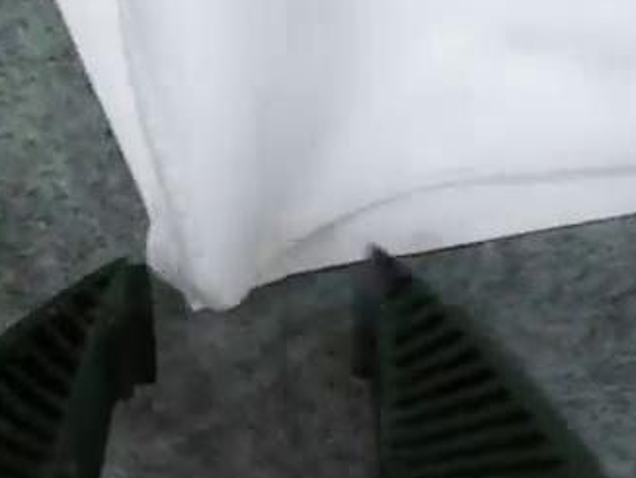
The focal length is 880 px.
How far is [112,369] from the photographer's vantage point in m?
0.116

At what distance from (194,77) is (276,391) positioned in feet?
0.189

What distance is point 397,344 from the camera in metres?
0.112

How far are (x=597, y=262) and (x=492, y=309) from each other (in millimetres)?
17

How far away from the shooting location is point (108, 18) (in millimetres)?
117

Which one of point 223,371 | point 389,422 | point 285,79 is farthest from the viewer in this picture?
point 223,371

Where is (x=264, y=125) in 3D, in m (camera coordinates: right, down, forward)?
(-0.007, -0.016, 0.124)

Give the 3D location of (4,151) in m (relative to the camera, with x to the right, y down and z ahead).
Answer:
(-0.046, -0.013, 0.126)

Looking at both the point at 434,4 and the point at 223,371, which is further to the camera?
the point at 223,371

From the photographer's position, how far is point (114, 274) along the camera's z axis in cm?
12.7

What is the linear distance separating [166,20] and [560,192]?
61 millimetres

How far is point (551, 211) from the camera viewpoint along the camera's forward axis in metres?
0.132

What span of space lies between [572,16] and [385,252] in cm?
4.1

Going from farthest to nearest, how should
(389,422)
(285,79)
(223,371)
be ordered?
(223,371) → (285,79) → (389,422)

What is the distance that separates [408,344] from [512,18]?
0.145 feet

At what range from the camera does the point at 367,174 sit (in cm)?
12.9

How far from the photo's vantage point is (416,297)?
119mm

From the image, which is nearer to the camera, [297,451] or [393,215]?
[393,215]

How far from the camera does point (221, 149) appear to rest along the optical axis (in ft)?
0.409

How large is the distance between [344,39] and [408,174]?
0.073ft

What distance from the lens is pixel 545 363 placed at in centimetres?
14.8

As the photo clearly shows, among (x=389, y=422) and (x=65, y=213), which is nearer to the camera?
(x=389, y=422)

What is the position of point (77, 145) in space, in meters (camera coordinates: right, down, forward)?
(-0.035, -0.014, 0.127)
